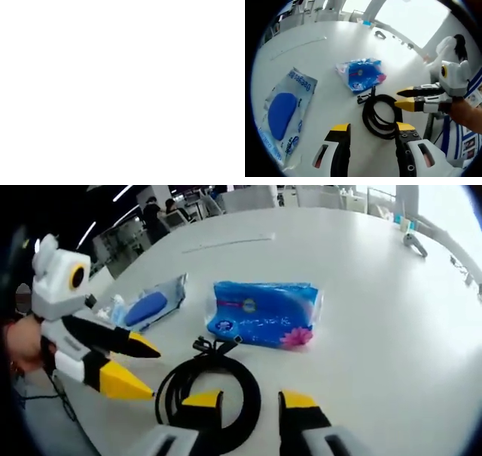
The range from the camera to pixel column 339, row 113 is 14 cm.
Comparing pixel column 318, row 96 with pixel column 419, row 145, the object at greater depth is pixel column 318, row 96.
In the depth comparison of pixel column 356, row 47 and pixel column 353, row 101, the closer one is pixel column 353, row 101.
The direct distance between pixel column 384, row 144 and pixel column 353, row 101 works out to 12 cm.
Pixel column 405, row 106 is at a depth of 15 cm.
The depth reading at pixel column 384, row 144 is 14 cm.
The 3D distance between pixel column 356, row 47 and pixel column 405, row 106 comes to 32 cm.
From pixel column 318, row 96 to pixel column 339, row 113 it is 6 cm.
